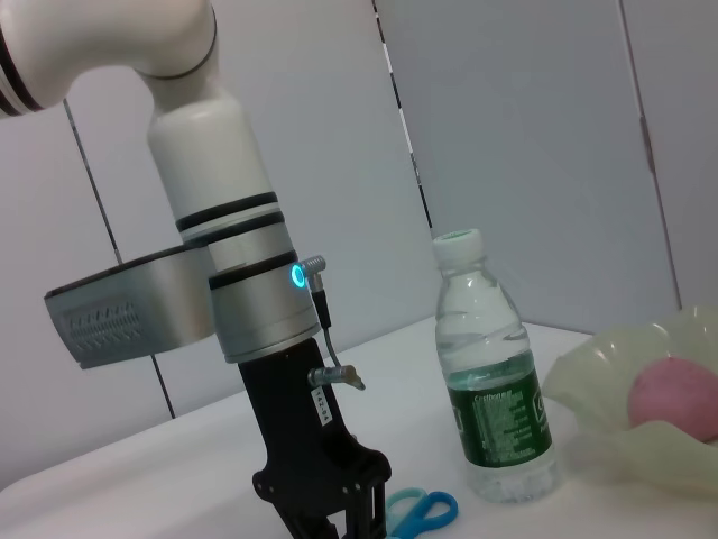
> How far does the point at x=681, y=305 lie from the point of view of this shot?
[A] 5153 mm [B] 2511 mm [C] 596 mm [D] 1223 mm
C
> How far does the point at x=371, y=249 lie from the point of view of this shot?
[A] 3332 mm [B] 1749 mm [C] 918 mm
C
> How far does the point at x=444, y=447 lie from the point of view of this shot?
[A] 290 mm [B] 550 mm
B
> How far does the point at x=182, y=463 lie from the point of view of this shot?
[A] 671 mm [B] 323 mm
A
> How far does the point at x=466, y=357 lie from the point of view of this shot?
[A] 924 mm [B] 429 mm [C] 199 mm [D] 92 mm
B
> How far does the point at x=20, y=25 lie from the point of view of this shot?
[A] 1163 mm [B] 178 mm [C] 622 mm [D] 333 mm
D
